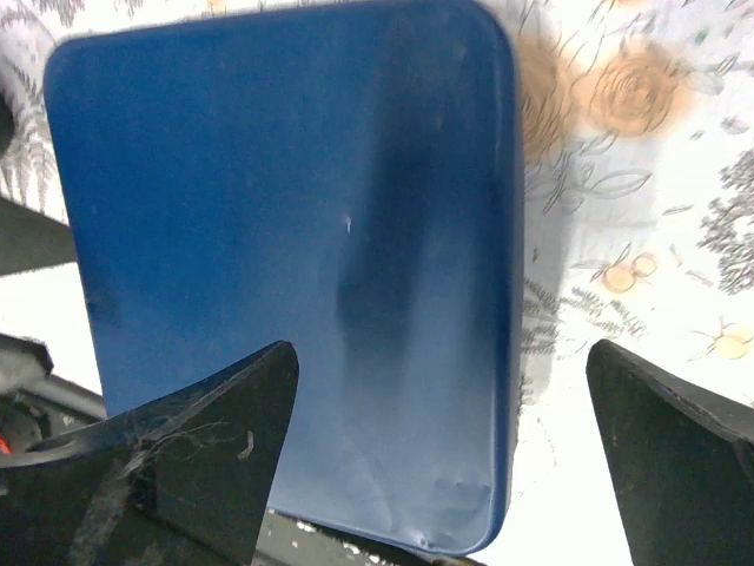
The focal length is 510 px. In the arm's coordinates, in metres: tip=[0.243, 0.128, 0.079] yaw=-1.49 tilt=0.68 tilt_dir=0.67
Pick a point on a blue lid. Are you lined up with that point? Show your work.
Blue lid: pixel (288, 142)
Going straight down, the gripper lands at: (458, 334)
Error right in the picture ≈ -0.061 m
Error up in the picture ≈ 0.057 m
Picture right, in the arm's axes = (cos(yaw), sin(yaw)) = (cos(-1.49), sin(-1.49)) = (0.081, -0.997)
Picture up, in the arm's axes = (-sin(yaw), cos(yaw)) = (0.997, 0.081)
Move = error right · picture right + error up · picture up = -0.061 · (0.081, -0.997) + 0.057 · (0.997, 0.081) = (0.052, 0.065) m
New position = tip + move = (0.243, 0.128) + (0.052, 0.065) = (0.295, 0.193) m
Distance to move = √(0.052² + 0.065²) = 0.083 m
Lined up (within 0.02 m)? 0.083 ≥ 0.02, so no
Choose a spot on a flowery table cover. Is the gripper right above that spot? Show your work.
Flowery table cover: pixel (732, 118)
Going straight down, the gripper lands at: (458, 334)
Error right in the picture ≈ 0.070 m
Error up in the picture ≈ 0.064 m
Picture right, in the arm's axes = (cos(yaw), sin(yaw)) = (cos(-1.49), sin(-1.49)) = (0.081, -0.997)
Picture up, in the arm's axes = (-sin(yaw), cos(yaw)) = (0.997, 0.081)
Move = error right · picture right + error up · picture up = 0.070 · (0.081, -0.997) + 0.064 · (0.997, 0.081) = (0.069, -0.065) m
New position = tip + move = (0.243, 0.128) + (0.069, -0.065) = (0.312, 0.063) m
Distance to move = √(0.069² + (-0.065)²) = 0.095 m
Lined up (within 0.02 m)? 0.095 ≥ 0.02, so no
